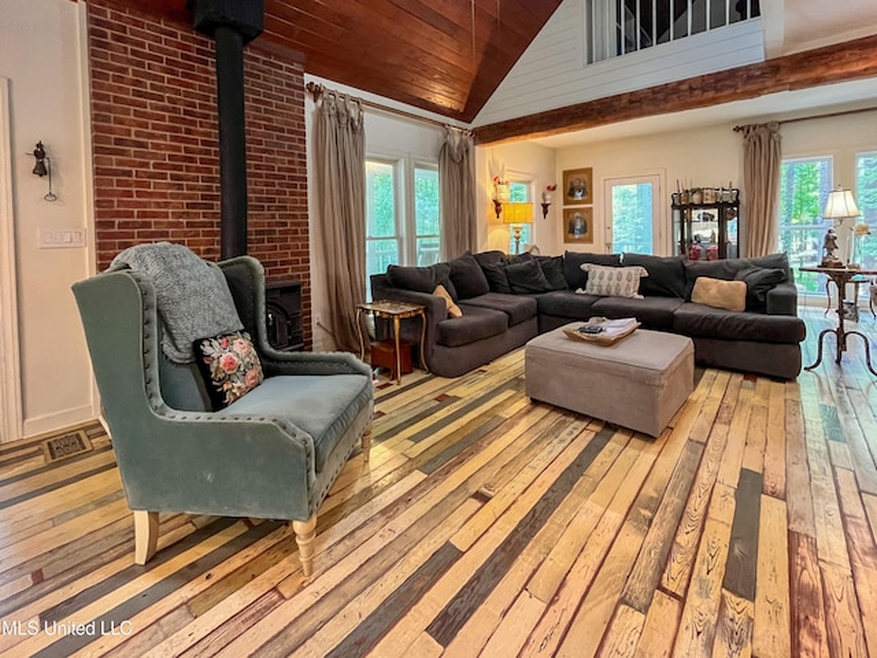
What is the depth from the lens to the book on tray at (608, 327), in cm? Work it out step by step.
Edges: (578, 329), (639, 325)
Real size across the line of sight: about 40.3 cm
Size in pixels = sqrt((639 - 578)^2 + (329 - 325)^2) = 61 px
Focal length: about 450 px
Depth = focal length * real size / size in pixels = 450 * 40.3 / 61 = 297.3 cm
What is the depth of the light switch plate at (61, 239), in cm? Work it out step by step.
Edges: (37, 238), (85, 238)
Real size across the line of sight: about 28.6 cm
Size in pixels = 85 - 37 = 48 px
Depth = focal length * real size / size in pixels = 450 * 28.6 / 48 = 268.1 cm
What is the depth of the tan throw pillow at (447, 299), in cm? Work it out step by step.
Edges: (436, 285), (460, 317)
Real size across the line of sight: about 34.2 cm
Size in pixels = sqrt((460 - 436)^2 + (317 - 285)^2) = 40 px
Depth = focal length * real size / size in pixels = 450 * 34.2 / 40 = 384.8 cm
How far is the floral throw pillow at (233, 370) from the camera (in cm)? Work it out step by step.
Edges: (206, 338), (232, 404)
Real size across the line of sight: about 29.8 cm
Size in pixels = sqrt((232 - 206)^2 + (404 - 338)^2) = 71 px
Depth = focal length * real size / size in pixels = 450 * 29.8 / 71 = 188.9 cm
